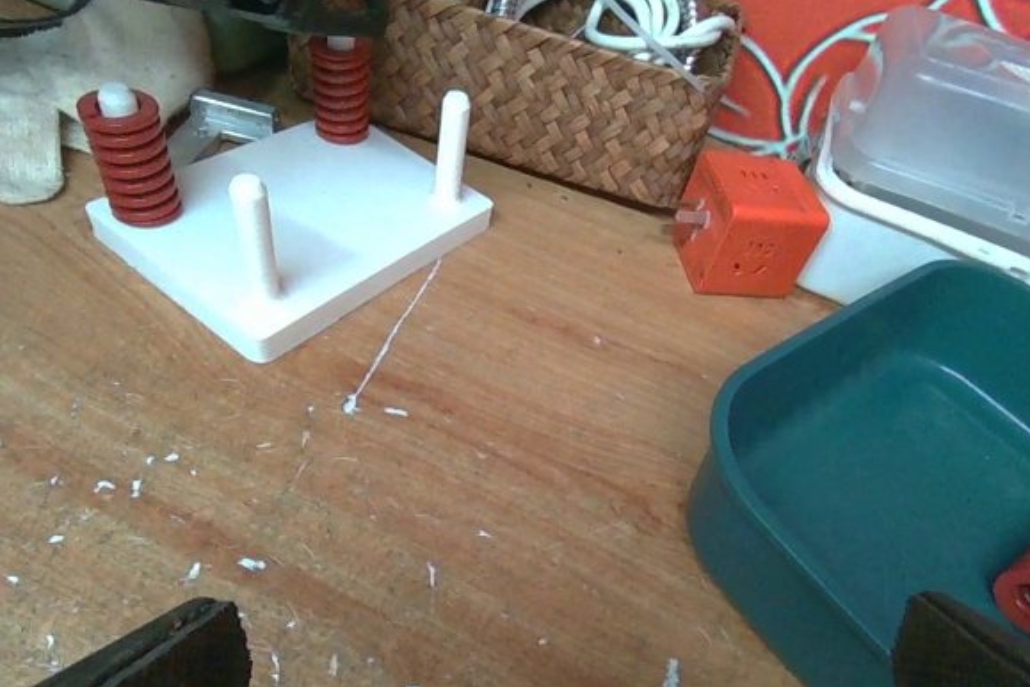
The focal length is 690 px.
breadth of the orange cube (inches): 3.2
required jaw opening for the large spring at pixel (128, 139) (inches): 1.1
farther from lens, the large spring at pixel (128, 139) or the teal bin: teal bin
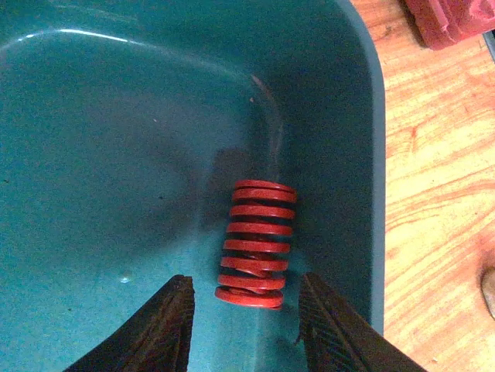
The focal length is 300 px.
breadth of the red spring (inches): 1.1
